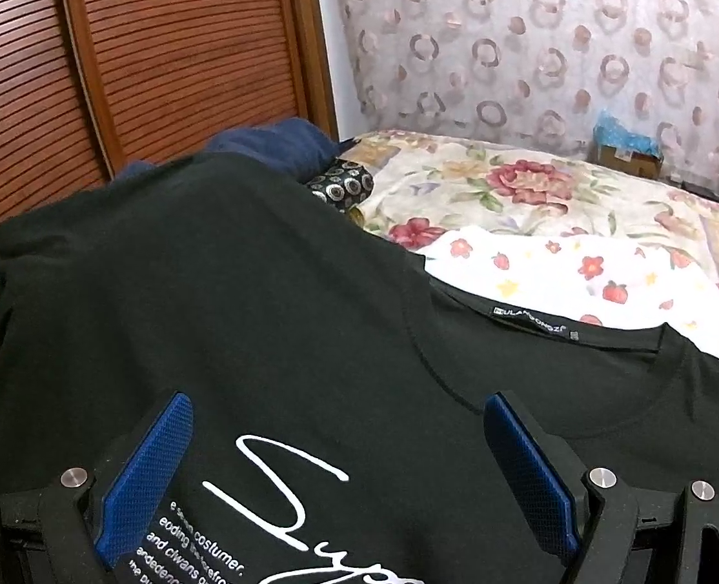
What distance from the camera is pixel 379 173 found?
1.092 m

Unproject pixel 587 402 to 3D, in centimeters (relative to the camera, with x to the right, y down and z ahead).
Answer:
(13.0, 6.3, 19.7)

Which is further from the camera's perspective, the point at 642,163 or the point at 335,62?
the point at 335,62

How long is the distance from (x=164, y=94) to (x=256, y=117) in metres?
0.321

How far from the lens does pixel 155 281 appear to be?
0.741 ft

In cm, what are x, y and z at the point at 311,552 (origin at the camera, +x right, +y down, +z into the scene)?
(-2.0, 11.7, 15.3)

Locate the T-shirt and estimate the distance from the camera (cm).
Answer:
(245, 299), 23.9 cm

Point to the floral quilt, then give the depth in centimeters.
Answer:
(536, 190), 97.1 centimeters

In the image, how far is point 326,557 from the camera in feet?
0.494

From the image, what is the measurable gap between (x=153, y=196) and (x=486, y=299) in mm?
250

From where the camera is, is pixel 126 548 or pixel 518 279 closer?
pixel 126 548

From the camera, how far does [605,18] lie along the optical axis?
1173 mm

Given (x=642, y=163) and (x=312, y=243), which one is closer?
(x=312, y=243)

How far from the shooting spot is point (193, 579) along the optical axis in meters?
0.137

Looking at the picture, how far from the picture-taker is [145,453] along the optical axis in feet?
0.256

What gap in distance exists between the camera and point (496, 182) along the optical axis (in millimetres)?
1018

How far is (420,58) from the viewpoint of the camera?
1.728 metres

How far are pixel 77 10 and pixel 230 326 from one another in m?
0.811

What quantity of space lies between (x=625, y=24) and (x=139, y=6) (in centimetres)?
177.9
